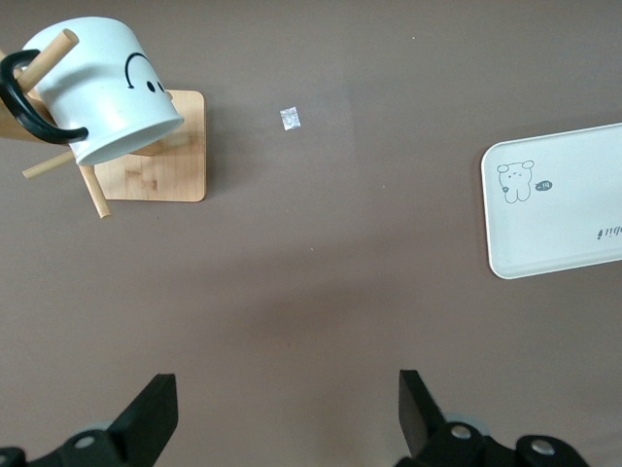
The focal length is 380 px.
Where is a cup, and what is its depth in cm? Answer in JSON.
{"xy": [104, 94], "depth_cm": 26.7}
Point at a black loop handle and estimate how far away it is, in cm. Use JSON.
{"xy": [72, 136], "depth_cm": 26.4}
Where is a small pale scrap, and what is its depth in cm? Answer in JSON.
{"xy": [290, 119], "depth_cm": 55.9}
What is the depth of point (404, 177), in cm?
58.2
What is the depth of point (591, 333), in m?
0.640
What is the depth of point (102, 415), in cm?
62.1
